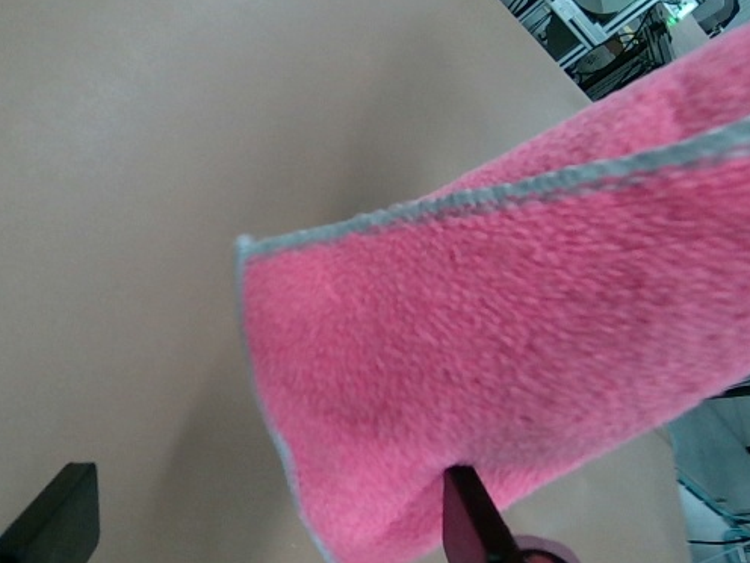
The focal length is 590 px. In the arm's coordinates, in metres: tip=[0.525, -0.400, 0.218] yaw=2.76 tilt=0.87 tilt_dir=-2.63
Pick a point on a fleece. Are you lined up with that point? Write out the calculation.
Fleece: at (505, 324)
Spot straight below the gripper: (52, 547)
Gap right in the image ≈ 0.020 m
Gap up in the image ≈ 0.025 m
Image right, in the arm's axes = (cos(yaw), sin(yaw)) = (cos(2.76), sin(2.76)) = (-0.928, 0.372)
Image up, in the arm's axes = (-sin(yaw), cos(yaw)) = (-0.372, -0.928)
Move = gap right · image right + gap up · image up = 0.020 · (-0.928, 0.372) + 0.025 · (-0.372, -0.928) = (-0.028, -0.016) m
New position = tip + move = (0.525, -0.400) + (-0.028, -0.016) = (0.497, -0.416) m
Distance to move = √((-0.028)² + (-0.016)²) = 0.032 m
Lined up (within 0.02 m)? 0.032 ≥ 0.02, so no
